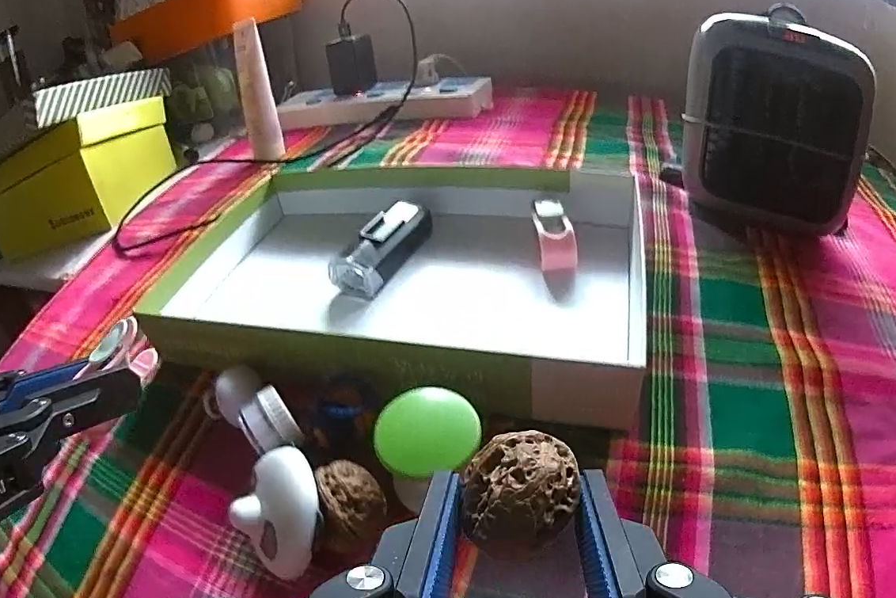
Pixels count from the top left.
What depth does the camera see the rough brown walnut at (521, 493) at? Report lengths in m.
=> 0.102 meters
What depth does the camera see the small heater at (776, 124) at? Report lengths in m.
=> 0.226 meters
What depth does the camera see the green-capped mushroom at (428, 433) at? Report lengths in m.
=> 0.146 meters
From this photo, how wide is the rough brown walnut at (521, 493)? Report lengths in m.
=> 0.028 meters
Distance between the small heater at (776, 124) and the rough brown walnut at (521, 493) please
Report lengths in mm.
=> 254 millimeters
